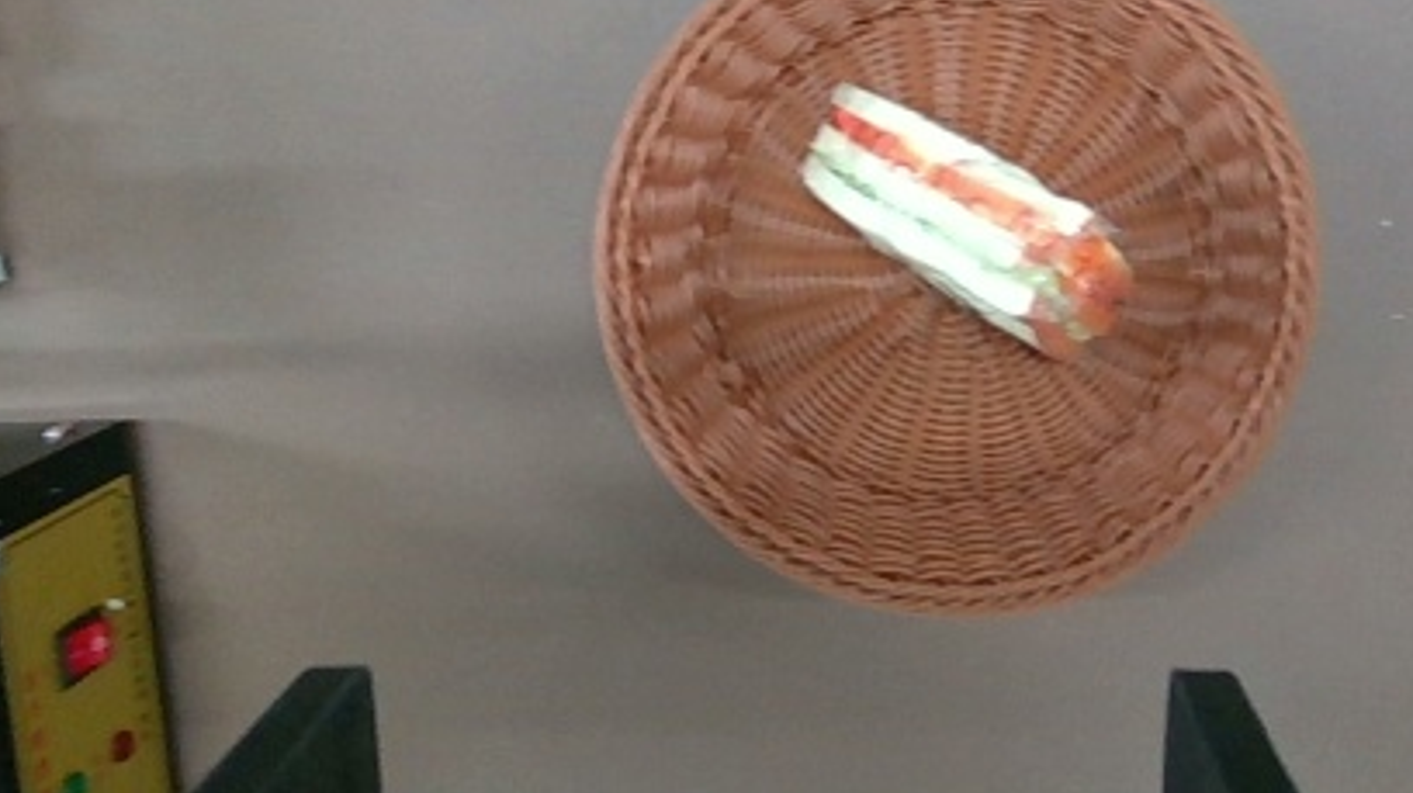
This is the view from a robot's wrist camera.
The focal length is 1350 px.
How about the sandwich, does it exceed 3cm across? yes
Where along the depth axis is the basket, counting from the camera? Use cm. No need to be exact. about 59cm
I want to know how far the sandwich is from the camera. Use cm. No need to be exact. about 49cm
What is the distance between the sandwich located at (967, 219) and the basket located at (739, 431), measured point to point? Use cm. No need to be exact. about 16cm
